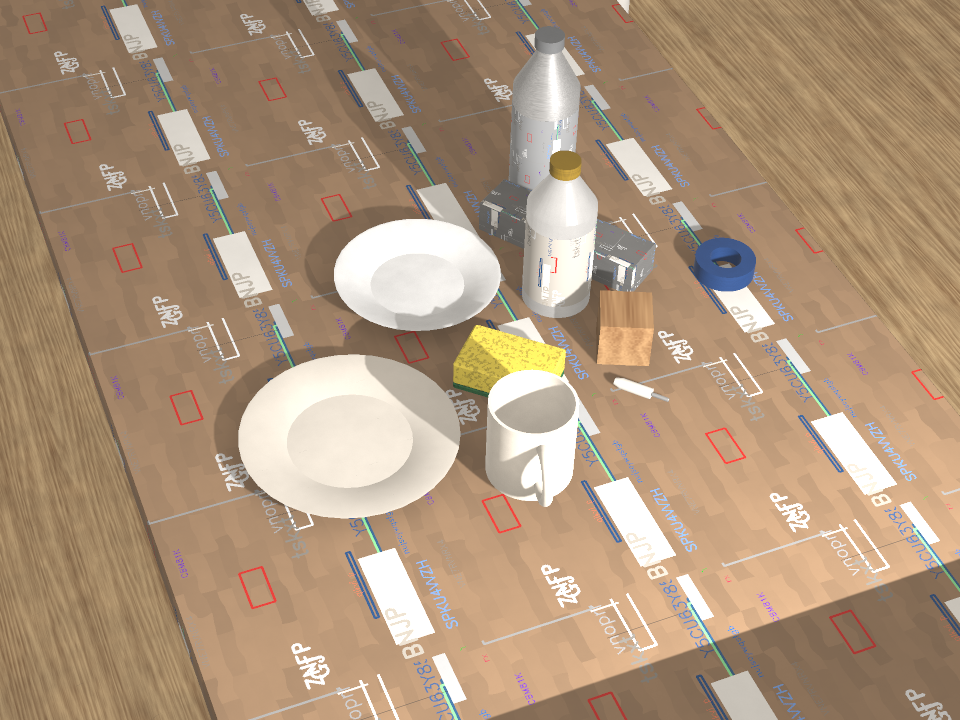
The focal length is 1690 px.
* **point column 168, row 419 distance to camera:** 1.58m
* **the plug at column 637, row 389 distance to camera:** 1.61m
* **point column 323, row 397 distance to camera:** 1.60m
